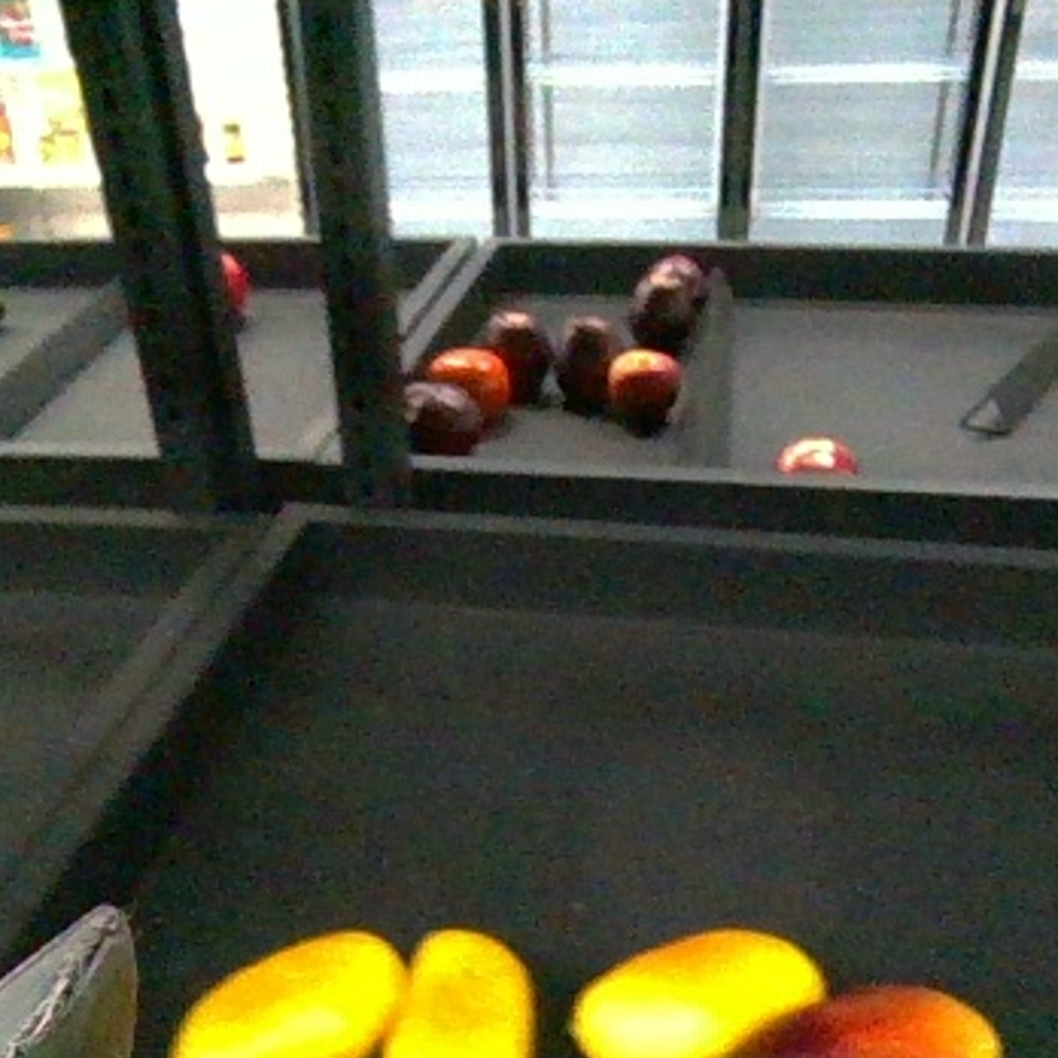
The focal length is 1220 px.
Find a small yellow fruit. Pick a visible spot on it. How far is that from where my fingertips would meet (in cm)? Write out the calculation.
Where the fingertips would meet: at (625, 961), depth ≈ 10.0 cm
Small yellow fruit: at (661, 1023), depth ≈ 53.5 cm
Forward = object depth − fingertip depth = 53.5 − 10.0 = 43.5 cm
Right of the fingertips ≈ 5.0 cm
Down from the fingertips ≈ 12.5 cm
Total distance = √(forward² + right² + down²) = √(43.5² + 5.0² + 12.5²) = 45.5 cm
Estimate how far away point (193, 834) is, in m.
0.737
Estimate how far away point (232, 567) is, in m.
0.864
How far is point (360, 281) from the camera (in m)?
0.841
